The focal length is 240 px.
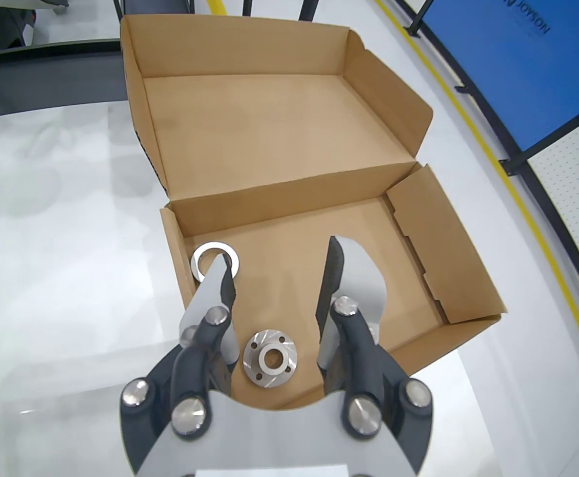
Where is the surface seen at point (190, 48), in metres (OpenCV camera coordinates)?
(-0.128, -0.245, 0.292)

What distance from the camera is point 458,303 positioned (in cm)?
28.8

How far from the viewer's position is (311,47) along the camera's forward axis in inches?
13.41

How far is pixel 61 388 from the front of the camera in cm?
19.0

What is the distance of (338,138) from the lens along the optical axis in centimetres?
29.5

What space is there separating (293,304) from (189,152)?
200 mm

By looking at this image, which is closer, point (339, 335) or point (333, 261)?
point (339, 335)

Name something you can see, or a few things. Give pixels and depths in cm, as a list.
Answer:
- flanged disc [270, 359]: 23.5 cm
- flat washer [208, 247]: 25.7 cm

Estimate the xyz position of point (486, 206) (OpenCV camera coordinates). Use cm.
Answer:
(118.5, -18.5, 136.4)

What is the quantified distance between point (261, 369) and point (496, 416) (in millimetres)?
1298

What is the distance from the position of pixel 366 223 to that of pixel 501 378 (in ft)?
4.082

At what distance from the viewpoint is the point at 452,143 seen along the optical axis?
1515 millimetres

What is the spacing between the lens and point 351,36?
33.8 cm

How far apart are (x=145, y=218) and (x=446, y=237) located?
1.191 feet

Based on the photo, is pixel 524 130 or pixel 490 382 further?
pixel 524 130

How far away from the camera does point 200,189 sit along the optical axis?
223 millimetres

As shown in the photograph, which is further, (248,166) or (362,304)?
(248,166)

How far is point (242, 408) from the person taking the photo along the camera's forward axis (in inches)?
2.27
